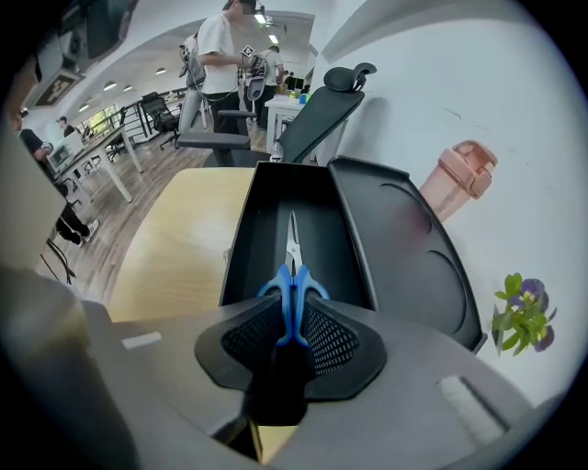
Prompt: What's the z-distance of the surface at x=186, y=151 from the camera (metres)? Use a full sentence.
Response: The surface at x=186, y=151 has a depth from the camera of 1.729 m.

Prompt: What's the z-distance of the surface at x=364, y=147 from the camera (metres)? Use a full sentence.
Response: The surface at x=364, y=147 has a depth from the camera of 0.674 m.

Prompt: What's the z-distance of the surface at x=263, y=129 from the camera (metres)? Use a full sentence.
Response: The surface at x=263, y=129 has a depth from the camera of 2.549 m.

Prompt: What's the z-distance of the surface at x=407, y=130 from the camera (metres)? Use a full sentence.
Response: The surface at x=407, y=130 has a depth from the camera of 0.349 m.

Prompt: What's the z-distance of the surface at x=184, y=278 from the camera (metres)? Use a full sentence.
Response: The surface at x=184, y=278 has a depth from the camera of 0.125 m.

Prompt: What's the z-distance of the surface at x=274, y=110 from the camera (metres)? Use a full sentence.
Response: The surface at x=274, y=110 has a depth from the camera of 0.792 m.

